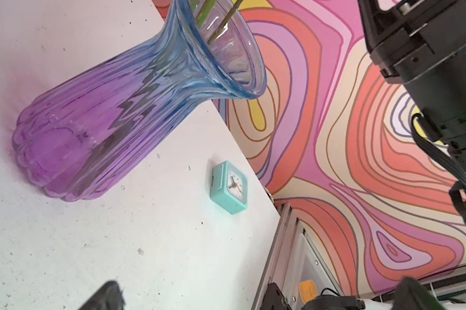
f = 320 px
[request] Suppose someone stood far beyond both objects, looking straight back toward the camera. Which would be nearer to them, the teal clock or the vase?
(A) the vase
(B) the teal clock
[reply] (B)
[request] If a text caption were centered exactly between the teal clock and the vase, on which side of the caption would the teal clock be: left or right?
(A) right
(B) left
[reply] (A)
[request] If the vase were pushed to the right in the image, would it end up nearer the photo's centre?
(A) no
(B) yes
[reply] (B)
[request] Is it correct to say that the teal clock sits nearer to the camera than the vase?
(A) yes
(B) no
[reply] (B)
